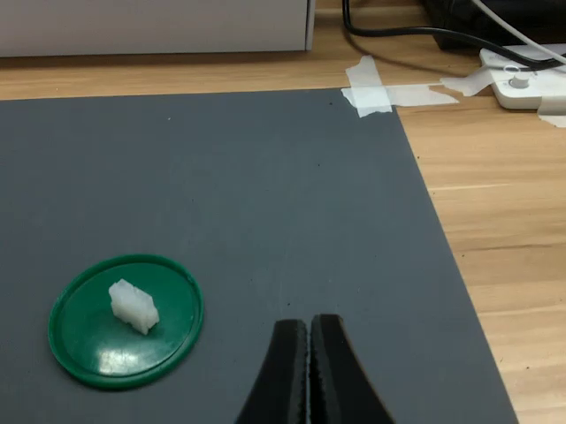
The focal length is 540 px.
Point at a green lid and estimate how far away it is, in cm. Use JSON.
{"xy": [99, 348], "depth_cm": 29.8}
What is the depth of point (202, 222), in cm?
36.8
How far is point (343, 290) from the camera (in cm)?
33.1
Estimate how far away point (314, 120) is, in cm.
44.6
